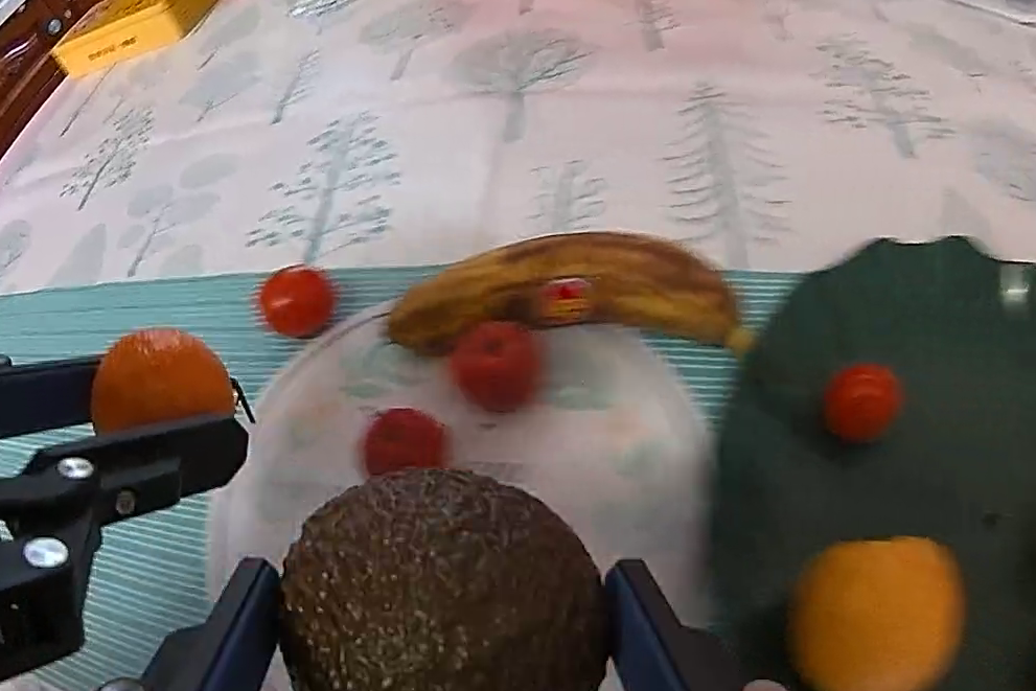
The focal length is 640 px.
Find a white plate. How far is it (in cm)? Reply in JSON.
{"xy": [607, 436], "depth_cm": 23.7}
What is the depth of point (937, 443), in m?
0.189
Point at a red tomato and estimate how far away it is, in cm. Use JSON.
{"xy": [296, 300], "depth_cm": 27.7}
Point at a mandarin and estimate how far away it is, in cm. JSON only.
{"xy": [158, 378], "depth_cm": 14.1}
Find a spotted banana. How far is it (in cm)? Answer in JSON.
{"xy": [566, 295], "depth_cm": 24.1}
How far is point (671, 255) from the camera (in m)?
0.232
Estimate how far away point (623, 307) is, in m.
0.238
